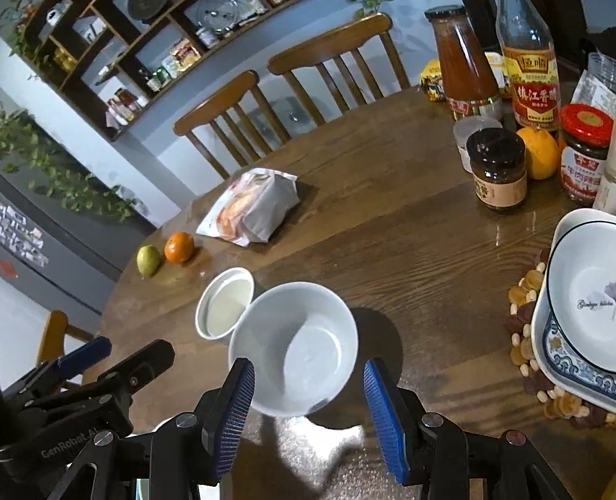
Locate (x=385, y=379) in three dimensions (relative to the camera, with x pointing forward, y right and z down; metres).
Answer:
(0.097, 0.029, 0.047)

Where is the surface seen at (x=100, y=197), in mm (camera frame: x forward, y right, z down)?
(1243, -1078, -313)

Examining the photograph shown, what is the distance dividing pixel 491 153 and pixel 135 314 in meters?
0.664

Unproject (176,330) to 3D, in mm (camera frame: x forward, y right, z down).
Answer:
(420, -211, 123)

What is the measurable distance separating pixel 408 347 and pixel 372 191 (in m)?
0.214

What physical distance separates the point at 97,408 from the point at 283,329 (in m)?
0.202

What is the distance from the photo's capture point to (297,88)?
0.906 meters

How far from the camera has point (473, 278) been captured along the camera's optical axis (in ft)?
0.763

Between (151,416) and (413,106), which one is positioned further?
(413,106)

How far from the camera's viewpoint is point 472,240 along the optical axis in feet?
0.838

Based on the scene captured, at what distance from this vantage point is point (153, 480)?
0.045m

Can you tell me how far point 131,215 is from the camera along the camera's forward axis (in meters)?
1.418

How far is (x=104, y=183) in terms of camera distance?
1.288m

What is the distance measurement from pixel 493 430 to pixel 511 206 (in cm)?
20.5

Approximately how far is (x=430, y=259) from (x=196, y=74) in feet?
4.432

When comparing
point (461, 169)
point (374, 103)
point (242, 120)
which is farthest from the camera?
point (242, 120)

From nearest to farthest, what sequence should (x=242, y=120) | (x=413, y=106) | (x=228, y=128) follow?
1. (x=413, y=106)
2. (x=242, y=120)
3. (x=228, y=128)

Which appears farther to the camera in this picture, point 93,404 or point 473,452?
point 93,404

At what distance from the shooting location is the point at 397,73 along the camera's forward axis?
82.1 cm

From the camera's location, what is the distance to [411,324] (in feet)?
0.786

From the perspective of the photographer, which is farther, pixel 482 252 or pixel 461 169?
pixel 461 169

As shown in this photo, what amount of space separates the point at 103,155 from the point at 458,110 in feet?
5.046

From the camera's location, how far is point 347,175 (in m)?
0.422
